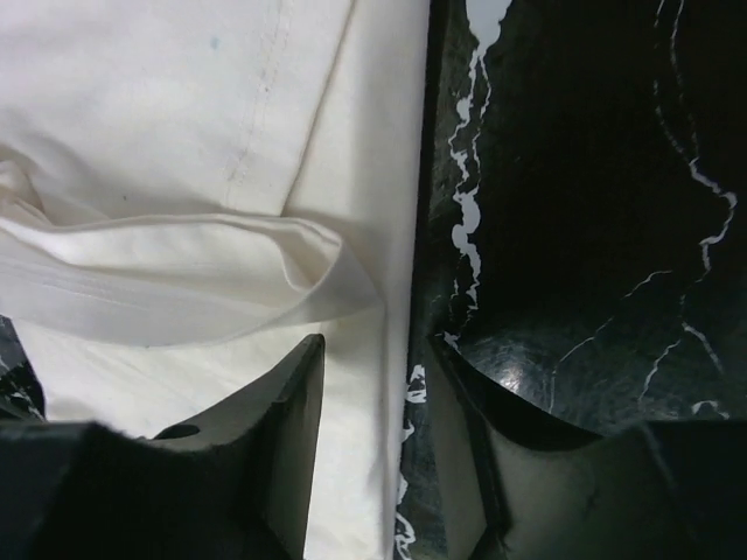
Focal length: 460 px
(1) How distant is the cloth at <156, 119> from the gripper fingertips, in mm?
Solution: 99 mm
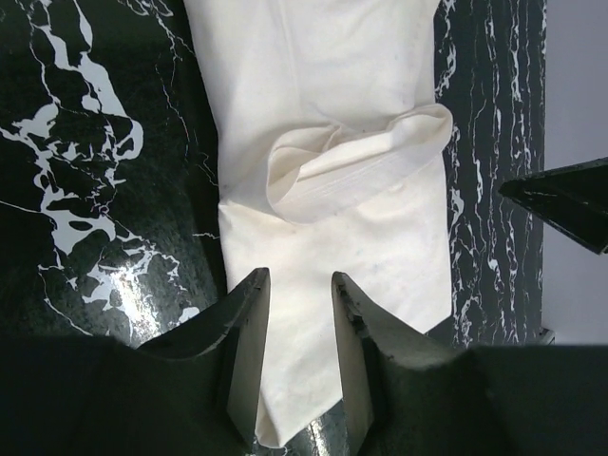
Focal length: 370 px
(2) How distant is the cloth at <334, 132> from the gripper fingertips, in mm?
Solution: 129 mm
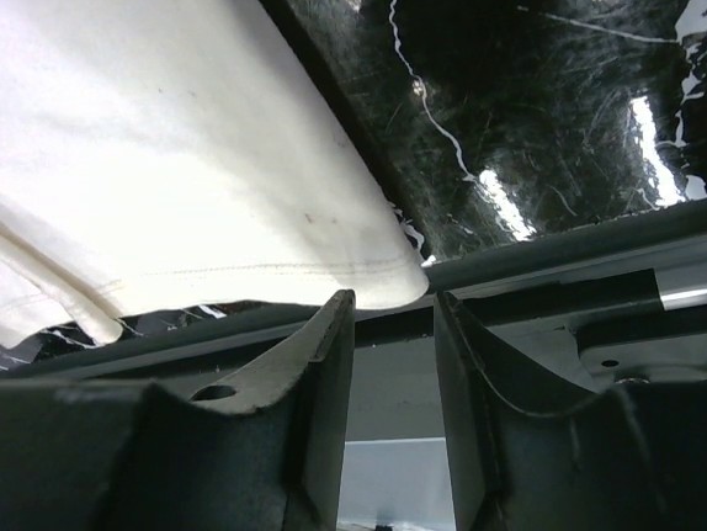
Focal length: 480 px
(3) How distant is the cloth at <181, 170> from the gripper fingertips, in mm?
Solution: 72 mm
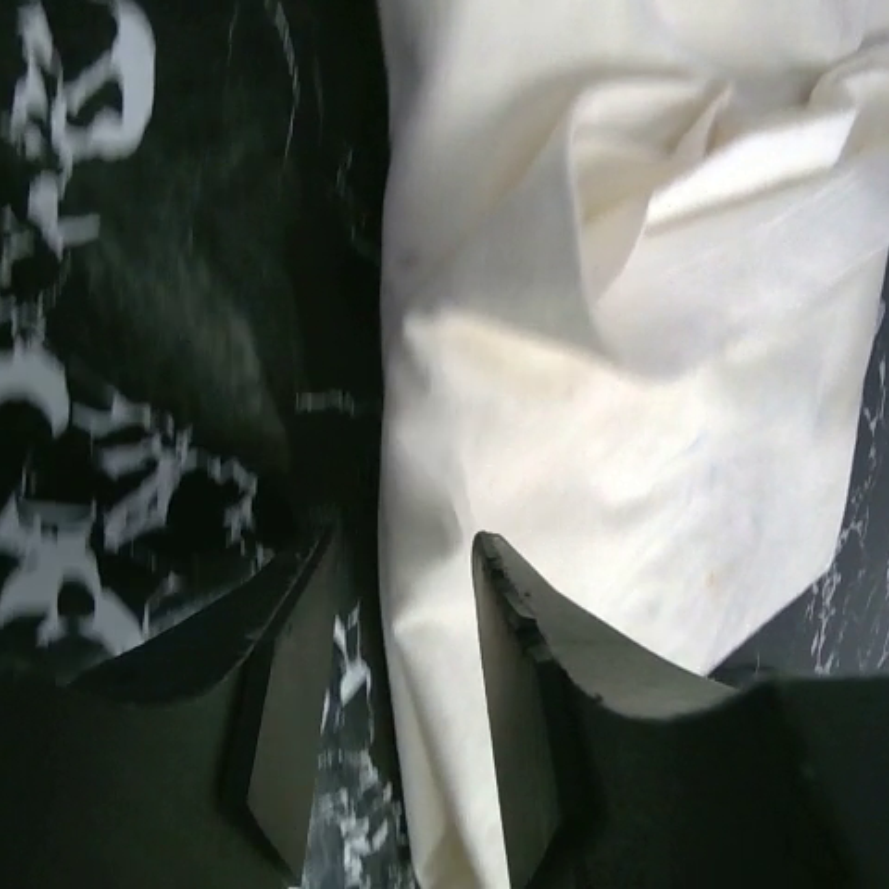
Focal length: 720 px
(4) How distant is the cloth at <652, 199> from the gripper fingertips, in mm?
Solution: 83 mm
